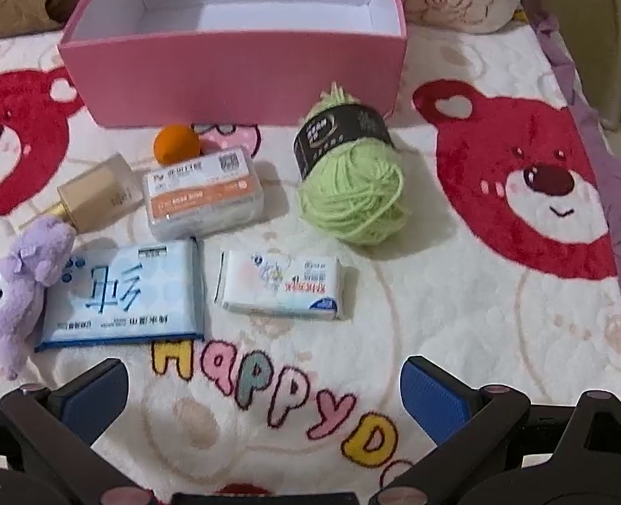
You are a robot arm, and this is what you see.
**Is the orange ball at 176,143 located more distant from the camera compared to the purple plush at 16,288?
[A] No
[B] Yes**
[B] Yes

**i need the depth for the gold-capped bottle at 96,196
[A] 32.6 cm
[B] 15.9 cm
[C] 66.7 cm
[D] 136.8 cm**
[A] 32.6 cm

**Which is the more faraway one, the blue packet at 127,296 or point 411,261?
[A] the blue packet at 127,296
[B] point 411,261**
[B] point 411,261

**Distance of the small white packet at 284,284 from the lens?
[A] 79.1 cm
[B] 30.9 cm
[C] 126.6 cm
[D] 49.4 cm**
[B] 30.9 cm

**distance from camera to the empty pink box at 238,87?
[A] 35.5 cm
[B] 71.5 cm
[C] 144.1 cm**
[A] 35.5 cm

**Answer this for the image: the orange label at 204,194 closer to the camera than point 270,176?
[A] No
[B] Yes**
[B] Yes

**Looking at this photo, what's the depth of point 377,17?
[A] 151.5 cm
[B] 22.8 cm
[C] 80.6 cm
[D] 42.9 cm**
[D] 42.9 cm

